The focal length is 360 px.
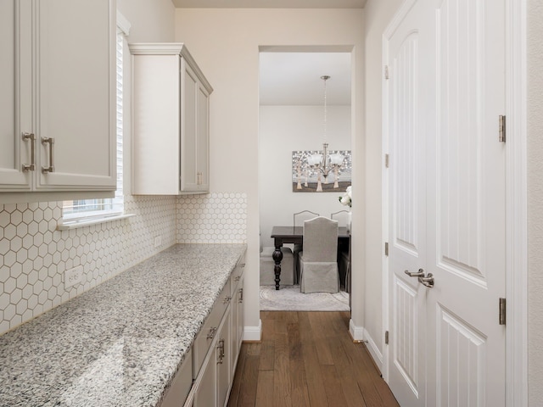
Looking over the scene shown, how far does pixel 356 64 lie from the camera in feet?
10.3

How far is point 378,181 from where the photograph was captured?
2.70m

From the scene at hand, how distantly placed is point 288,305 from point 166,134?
2.69m

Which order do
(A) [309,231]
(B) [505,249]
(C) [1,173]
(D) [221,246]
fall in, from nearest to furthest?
1. (C) [1,173]
2. (B) [505,249]
3. (D) [221,246]
4. (A) [309,231]

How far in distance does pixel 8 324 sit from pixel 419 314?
1.81 m

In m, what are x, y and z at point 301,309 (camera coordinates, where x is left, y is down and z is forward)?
(-0.34, 1.20, 4.04)

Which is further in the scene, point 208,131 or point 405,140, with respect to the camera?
point 208,131

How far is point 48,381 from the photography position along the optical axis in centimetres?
87

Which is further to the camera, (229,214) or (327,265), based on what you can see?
(327,265)

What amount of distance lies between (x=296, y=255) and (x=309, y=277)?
65 cm

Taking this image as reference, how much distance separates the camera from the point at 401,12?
84.1 inches

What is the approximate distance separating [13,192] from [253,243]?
240 cm

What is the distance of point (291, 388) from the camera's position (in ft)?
7.94

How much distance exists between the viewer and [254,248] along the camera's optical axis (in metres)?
3.16

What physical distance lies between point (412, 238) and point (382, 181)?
0.66 m

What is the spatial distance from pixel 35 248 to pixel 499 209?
166 cm

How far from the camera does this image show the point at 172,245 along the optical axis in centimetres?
306

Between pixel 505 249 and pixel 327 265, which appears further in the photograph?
pixel 327 265

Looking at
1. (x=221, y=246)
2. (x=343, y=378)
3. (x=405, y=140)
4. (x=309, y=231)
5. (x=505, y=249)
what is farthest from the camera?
(x=309, y=231)

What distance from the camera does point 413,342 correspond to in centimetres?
200

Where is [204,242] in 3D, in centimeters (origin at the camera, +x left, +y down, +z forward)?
(59, 35, 314)

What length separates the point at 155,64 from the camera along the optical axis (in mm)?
2188

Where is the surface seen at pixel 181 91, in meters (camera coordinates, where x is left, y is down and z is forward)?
(0.56, -0.69, 2.21)
